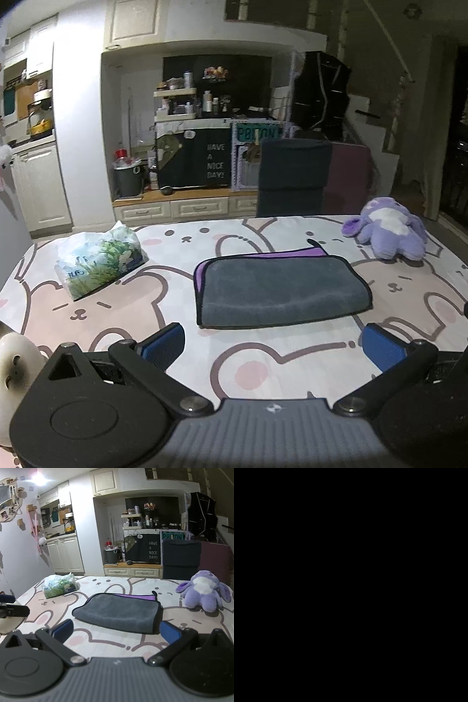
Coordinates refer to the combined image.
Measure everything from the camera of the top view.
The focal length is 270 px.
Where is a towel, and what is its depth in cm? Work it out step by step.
Location: (281, 288)
Endpoints: (195, 300), (357, 273)
Apparent size = sqrt((357 - 195)**2 + (300 - 273)**2) = 164 px
True size ~ 30.6 cm
Depth = focal length * true size / apparent size = 270 * 30.6 / 164 = 50.4 cm
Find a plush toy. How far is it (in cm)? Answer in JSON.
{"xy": [390, 230], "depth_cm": 59.0}
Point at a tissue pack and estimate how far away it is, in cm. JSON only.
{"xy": [101, 263], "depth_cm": 42.2}
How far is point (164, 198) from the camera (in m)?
2.013
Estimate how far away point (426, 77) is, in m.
2.070
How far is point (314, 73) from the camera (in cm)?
163.6
